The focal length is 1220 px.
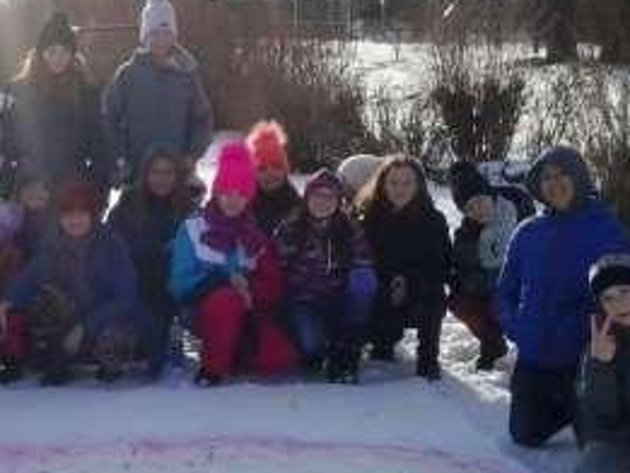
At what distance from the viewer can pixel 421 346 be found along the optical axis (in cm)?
590

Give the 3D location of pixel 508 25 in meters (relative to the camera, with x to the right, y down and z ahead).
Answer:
(1.83, -2.02, 12.05)

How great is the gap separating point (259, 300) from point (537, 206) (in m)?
1.70

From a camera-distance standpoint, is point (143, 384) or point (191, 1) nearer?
point (143, 384)

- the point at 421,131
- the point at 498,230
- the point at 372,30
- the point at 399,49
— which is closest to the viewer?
the point at 498,230

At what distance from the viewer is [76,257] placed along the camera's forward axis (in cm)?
550

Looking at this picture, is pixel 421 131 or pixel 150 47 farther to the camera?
pixel 421 131

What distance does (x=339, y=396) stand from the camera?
5.46 metres

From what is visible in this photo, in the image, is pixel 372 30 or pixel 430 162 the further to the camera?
pixel 372 30

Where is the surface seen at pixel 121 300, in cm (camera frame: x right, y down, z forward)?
(-88, 29, 553)

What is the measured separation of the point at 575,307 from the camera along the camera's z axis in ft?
16.3

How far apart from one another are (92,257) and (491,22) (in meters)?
7.20

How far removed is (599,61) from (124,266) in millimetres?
5640

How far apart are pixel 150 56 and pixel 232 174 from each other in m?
1.18

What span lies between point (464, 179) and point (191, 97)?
1534 mm

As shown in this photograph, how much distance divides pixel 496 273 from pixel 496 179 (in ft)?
1.96

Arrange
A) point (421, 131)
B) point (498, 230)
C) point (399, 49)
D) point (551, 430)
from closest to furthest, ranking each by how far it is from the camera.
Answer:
point (551, 430) → point (498, 230) → point (421, 131) → point (399, 49)

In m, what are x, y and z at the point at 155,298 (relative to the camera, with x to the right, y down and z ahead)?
(-0.77, 0.30, 5.84)

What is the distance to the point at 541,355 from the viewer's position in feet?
16.4

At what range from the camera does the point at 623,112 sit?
8.53 meters

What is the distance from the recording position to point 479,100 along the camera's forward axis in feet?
37.9

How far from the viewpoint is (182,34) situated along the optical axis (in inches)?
608

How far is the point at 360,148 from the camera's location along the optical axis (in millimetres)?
12910
